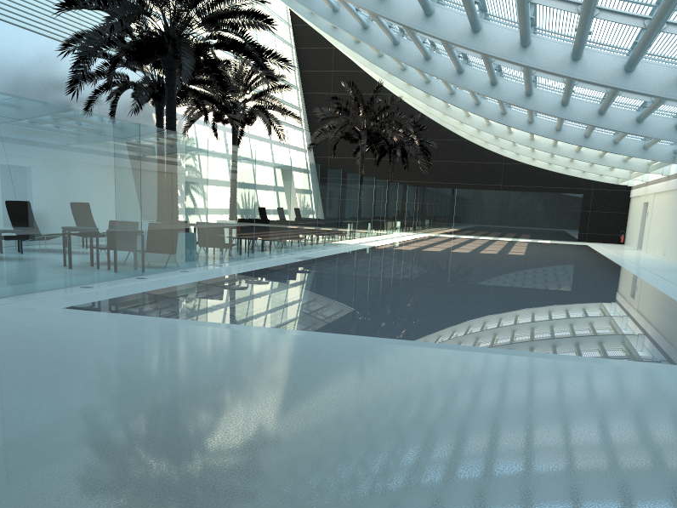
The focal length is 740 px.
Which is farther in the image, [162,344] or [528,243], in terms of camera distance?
[528,243]

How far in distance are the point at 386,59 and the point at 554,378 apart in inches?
875

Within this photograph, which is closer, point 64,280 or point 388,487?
point 388,487

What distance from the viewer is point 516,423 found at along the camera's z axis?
5.15 metres

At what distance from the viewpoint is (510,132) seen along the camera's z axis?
3229 cm

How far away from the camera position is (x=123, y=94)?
26.3 meters

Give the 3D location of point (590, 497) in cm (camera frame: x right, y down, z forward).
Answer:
(134, 128, 378)

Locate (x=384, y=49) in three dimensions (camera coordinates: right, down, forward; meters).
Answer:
(1.23, -5.41, 21.42)

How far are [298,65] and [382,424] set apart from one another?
146 feet

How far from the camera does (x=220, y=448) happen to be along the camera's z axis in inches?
169

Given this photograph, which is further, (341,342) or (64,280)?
(64,280)

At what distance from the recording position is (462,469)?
4.13 m

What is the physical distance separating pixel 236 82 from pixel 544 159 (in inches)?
666

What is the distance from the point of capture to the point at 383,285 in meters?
14.6

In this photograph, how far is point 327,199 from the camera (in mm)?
25748

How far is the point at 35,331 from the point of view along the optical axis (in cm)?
778

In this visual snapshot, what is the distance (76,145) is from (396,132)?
2332 centimetres

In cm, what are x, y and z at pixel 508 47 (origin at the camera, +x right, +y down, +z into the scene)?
(315, -376, 1470)

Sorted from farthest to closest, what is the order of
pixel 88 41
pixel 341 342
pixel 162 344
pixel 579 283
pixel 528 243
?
pixel 528 243 → pixel 579 283 → pixel 88 41 → pixel 341 342 → pixel 162 344

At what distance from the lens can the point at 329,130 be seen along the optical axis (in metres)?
34.1

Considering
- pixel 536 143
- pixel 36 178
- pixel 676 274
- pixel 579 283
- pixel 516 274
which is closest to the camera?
pixel 36 178

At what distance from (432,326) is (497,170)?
120 ft

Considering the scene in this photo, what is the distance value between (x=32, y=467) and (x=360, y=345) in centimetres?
443
